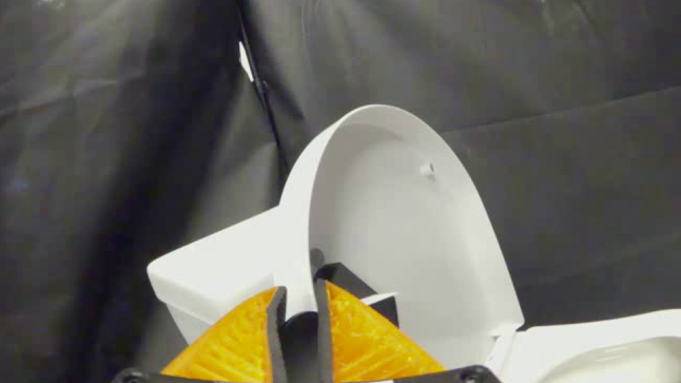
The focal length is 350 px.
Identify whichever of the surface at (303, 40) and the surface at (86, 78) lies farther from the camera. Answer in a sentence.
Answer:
In this photo, of the surface at (303, 40) and the surface at (86, 78), the more distant one is the surface at (303, 40).
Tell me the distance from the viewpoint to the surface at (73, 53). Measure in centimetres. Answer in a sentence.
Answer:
The distance from the camera to the surface at (73, 53) is 29.1 cm.
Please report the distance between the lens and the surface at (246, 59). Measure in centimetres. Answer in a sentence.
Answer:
The estimated depth of the surface at (246, 59) from the camera is 63.7 cm.
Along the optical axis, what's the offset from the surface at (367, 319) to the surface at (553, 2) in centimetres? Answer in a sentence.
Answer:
Behind the surface at (367, 319), at a greater camera distance, sits the surface at (553, 2), by 32.7 cm.
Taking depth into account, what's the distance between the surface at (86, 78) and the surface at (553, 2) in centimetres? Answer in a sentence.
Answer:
A straight line from the surface at (86, 78) to the surface at (553, 2) would be 74.7 cm long.
